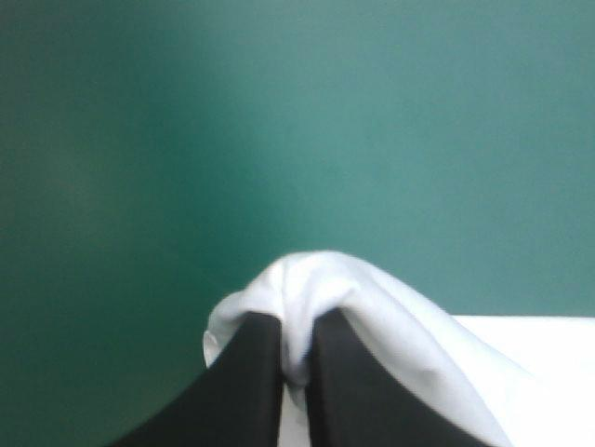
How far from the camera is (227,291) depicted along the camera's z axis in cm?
22.5

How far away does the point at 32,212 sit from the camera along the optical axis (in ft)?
0.803

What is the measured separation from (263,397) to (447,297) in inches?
6.34

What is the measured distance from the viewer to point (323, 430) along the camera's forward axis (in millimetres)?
72

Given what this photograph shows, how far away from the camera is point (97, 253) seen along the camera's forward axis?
9.32 inches

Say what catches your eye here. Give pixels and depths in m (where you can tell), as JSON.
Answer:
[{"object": "white T-shirt", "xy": [316, 280]}, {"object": "teal-green cover", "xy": [372, 121], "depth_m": 0.232}]

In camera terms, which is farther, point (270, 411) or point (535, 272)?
point (535, 272)

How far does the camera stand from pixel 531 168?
219 mm

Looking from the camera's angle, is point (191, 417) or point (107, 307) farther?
point (107, 307)

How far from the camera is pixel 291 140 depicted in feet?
0.771

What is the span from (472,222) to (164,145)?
160 millimetres

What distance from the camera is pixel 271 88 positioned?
9.50 inches

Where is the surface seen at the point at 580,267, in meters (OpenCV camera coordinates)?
(0.129, 0.030, 0.208)

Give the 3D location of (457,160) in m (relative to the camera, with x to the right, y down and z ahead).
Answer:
(0.079, -0.019, 0.223)

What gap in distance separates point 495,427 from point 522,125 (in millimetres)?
136

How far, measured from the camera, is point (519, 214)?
215 mm

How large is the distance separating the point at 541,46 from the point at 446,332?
0.147m

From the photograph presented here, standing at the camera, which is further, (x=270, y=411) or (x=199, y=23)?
(x=199, y=23)
